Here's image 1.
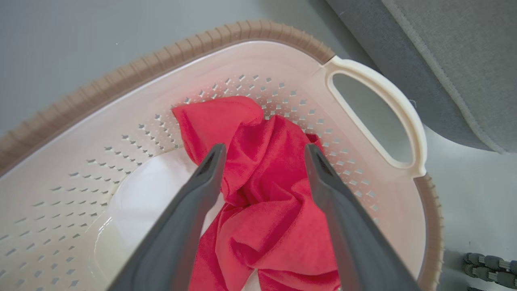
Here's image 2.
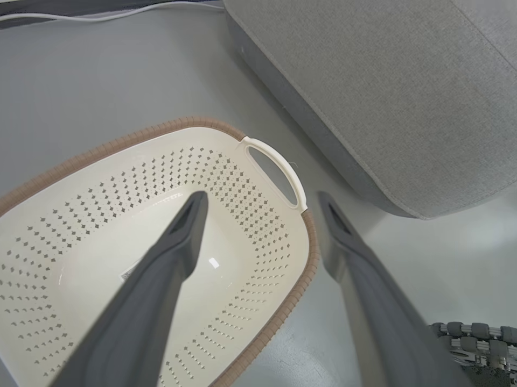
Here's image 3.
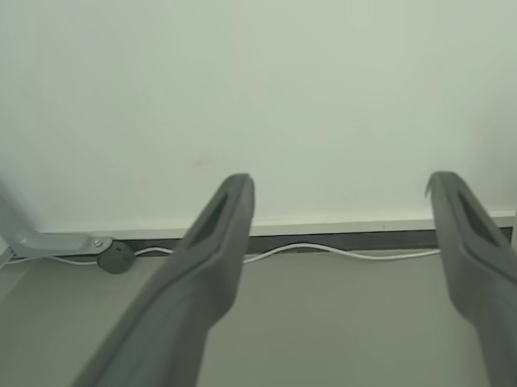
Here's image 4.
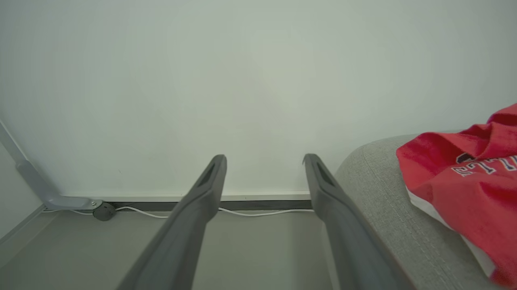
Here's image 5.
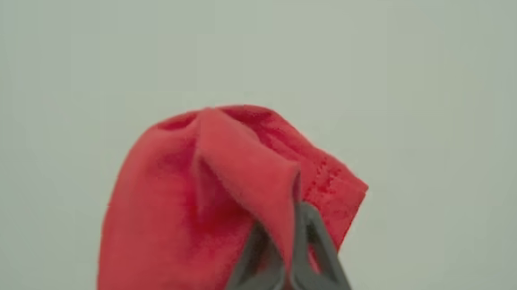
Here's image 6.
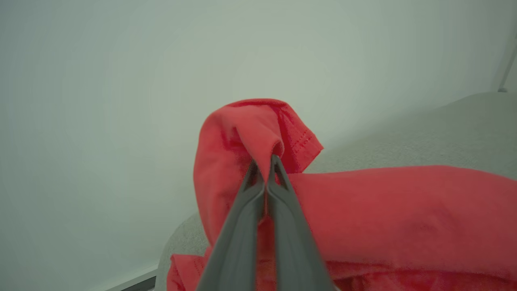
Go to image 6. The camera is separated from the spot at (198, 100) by three hundred fifty-six millimetres.
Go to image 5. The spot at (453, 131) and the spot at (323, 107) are one hundred thirty millimetres apart.
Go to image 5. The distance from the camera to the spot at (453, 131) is four hundred twenty-nine millimetres.
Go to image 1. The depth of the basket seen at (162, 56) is ninety-one millimetres.
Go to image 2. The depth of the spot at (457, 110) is two hundred seventy-six millimetres.
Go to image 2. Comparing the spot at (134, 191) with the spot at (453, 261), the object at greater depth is the spot at (453, 261).
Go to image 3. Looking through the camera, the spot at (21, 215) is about eight hundred twenty-five millimetres away.
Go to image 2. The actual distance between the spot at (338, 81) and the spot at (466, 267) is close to four hundred fifty-nine millimetres.
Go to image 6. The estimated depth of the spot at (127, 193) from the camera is three hundred eighty-four millimetres.
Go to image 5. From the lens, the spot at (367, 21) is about four hundred seven millimetres away.
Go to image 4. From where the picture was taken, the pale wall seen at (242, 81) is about three hundred ninety-two millimetres away.
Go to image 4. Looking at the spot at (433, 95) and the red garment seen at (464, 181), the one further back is the spot at (433, 95).
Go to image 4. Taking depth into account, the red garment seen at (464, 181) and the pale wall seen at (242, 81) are three hundred forty-eight millimetres apart.
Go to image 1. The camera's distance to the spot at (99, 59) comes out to one hundred seventy-seven millimetres.
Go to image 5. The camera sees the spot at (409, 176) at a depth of four hundred fifty millimetres.
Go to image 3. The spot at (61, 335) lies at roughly seven hundred twenty millimetres from the camera.
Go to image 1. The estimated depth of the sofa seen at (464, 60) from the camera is one hundred ninety-two millimetres.
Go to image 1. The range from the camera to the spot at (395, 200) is one hundred fifty-five millimetres.
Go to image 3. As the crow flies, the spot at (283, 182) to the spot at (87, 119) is two hundred ninety-one millimetres.
